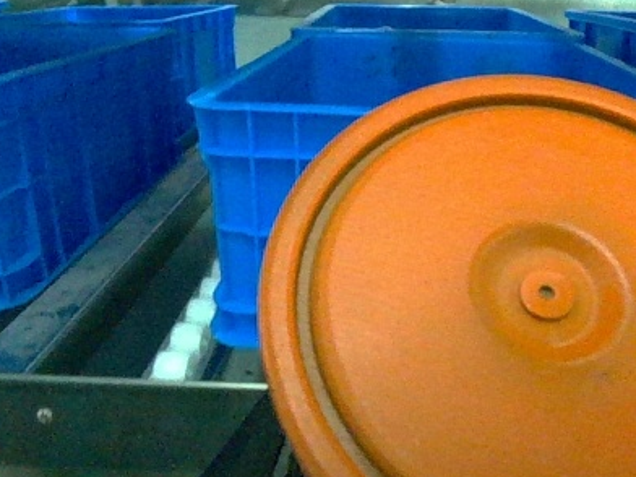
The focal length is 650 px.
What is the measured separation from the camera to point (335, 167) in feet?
0.215

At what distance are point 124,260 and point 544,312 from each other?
1.624 feet

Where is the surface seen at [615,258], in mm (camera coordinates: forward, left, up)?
(61, -29, -2)

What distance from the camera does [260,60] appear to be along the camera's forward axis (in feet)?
1.787

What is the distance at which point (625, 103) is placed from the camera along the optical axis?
0.063m

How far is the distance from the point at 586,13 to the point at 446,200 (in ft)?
3.658

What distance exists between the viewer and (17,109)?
0.464 meters

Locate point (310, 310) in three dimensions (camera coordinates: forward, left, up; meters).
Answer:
(0.065, 0.001, -0.007)

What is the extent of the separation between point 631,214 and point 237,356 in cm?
44.5

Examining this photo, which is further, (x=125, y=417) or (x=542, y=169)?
(x=125, y=417)

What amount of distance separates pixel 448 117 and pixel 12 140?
0.460m

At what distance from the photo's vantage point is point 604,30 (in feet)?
3.144

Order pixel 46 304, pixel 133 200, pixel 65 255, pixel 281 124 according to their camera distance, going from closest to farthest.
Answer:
1. pixel 281 124
2. pixel 46 304
3. pixel 65 255
4. pixel 133 200

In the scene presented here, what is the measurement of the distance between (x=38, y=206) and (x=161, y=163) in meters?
0.298

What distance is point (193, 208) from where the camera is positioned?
2.278 ft

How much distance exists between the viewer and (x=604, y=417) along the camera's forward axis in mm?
62

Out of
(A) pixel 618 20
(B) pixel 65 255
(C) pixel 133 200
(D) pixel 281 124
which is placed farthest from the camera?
(A) pixel 618 20

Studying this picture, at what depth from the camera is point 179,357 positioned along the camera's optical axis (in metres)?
0.440

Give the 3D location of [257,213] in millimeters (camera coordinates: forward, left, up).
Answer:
(398, 36, 15)

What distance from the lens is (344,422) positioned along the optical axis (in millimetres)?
65

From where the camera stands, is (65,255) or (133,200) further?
(133,200)

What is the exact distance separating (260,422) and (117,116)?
0.615 meters

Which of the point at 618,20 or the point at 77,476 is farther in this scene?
the point at 618,20
